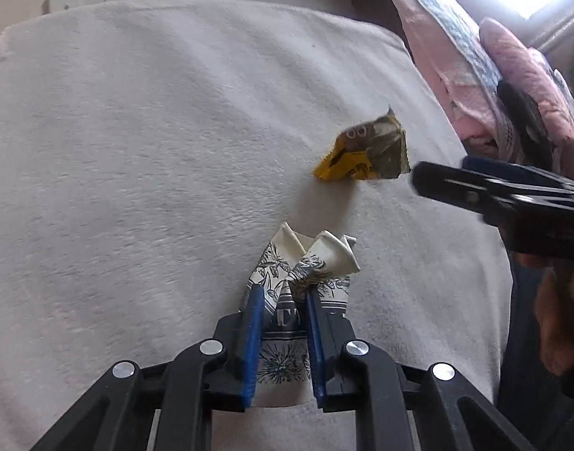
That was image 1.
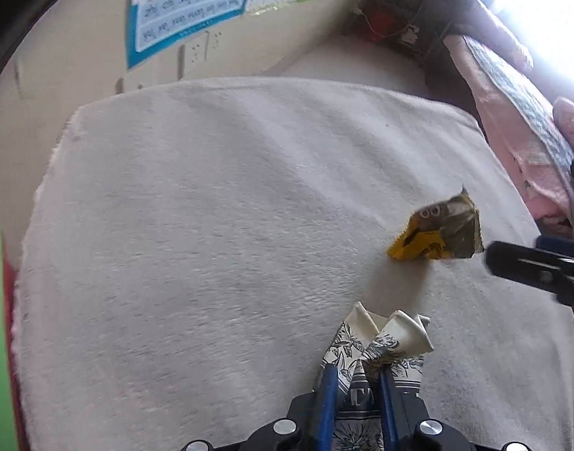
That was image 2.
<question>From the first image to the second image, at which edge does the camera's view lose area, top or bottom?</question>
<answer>bottom</answer>
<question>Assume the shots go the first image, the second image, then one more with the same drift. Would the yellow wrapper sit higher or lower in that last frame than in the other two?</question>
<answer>lower</answer>
